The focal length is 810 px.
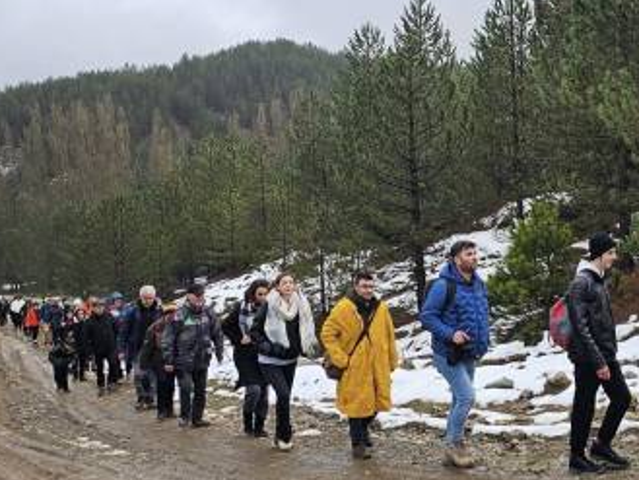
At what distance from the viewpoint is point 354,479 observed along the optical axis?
755cm

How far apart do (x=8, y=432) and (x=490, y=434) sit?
7.93 metres

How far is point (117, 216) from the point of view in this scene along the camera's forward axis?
2177 inches

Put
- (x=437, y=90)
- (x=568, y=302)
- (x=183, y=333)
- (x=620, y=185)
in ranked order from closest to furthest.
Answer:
(x=568, y=302), (x=183, y=333), (x=620, y=185), (x=437, y=90)

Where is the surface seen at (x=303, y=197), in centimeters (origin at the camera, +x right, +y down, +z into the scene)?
(-54, -179, 3439)

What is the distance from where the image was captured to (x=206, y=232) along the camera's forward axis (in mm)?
50740

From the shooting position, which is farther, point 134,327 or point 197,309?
point 134,327

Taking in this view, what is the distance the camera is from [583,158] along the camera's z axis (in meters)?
15.3

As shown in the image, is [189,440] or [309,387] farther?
[309,387]

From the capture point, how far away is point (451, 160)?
22701 mm

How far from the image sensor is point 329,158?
28123mm

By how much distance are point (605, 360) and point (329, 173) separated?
22532 millimetres

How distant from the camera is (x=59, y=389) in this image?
19.2 metres

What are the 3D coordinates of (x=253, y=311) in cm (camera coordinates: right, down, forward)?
(-84, 97, 1151)

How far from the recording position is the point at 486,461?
7700 millimetres

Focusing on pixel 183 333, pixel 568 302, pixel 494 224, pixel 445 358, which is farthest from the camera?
pixel 494 224

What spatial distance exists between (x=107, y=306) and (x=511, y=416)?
1186cm

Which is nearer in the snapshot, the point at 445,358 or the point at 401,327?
the point at 445,358

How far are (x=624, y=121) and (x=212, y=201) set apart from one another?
3984cm

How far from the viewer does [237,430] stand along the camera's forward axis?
1145 cm

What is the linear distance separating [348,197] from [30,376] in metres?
9.59

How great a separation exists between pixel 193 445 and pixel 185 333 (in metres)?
2.46

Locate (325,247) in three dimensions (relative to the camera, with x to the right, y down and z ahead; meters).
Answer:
(0.27, 0.24, 26.93)
